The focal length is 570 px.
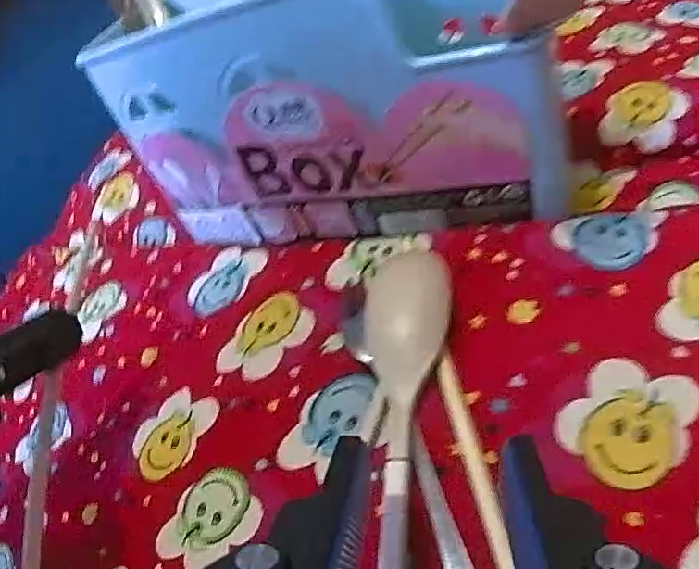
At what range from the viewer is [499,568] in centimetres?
12.4

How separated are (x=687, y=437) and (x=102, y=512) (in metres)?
0.20

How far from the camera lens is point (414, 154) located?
0.20 meters

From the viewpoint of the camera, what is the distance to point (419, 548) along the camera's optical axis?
137 mm

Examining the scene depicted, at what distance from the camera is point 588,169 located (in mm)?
235

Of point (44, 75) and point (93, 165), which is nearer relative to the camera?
point (93, 165)

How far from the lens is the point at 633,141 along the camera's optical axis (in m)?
0.22

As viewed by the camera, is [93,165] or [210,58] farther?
[93,165]

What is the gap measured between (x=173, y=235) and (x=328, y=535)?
0.27 meters

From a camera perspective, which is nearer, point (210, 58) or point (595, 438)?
point (595, 438)

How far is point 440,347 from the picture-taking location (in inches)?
6.64

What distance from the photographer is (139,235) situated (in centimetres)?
33.6

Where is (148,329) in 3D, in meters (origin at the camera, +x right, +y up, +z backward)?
(-0.093, -0.020, -0.250)

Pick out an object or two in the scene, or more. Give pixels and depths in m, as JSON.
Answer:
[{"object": "box", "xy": [338, 74], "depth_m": 0.177}, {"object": "chopstick", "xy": [36, 515], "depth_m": 0.170}, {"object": "cream spoon", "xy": [407, 334], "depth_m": 0.172}]

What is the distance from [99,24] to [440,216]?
0.61 meters

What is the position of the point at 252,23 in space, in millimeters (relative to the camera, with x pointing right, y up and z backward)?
(-34, 85, -171)

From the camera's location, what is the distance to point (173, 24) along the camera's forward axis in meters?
0.18

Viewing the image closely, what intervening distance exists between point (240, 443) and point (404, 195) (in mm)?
108
